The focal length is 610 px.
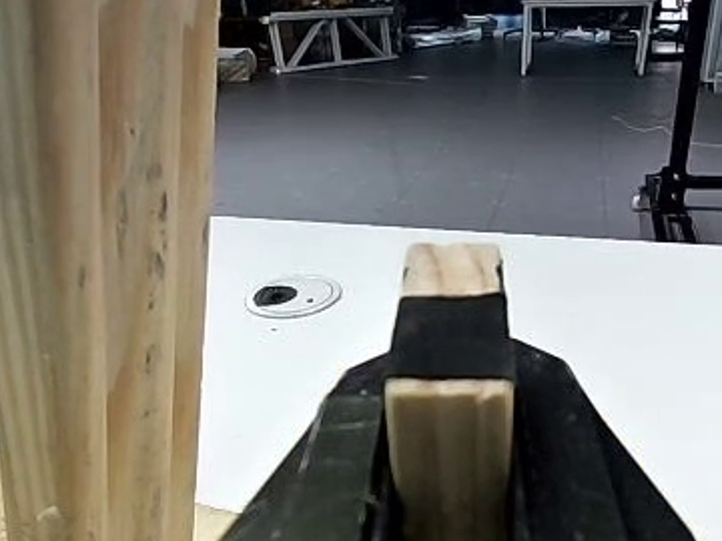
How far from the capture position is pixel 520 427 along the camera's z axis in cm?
6.6

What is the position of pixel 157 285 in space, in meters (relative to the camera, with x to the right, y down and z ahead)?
(-0.036, 0.003, 0.116)

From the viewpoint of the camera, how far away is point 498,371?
0.199 ft

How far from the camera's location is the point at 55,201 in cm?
10.0

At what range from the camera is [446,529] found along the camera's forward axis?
0.07 meters

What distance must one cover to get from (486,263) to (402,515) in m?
0.04

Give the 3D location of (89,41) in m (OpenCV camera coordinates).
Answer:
(-0.038, -0.032, 0.096)

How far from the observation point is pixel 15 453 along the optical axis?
11.6 cm

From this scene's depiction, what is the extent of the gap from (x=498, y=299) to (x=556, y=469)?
2.3 centimetres

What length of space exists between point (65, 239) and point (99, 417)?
0.113 feet

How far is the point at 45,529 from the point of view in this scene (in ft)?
0.40

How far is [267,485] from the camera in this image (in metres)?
0.06

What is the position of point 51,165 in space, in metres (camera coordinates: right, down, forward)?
(-0.045, -0.015, 0.099)

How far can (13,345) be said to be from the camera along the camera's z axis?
10.8 centimetres

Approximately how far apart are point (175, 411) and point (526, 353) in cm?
8.1

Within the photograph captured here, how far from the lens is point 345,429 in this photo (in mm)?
67
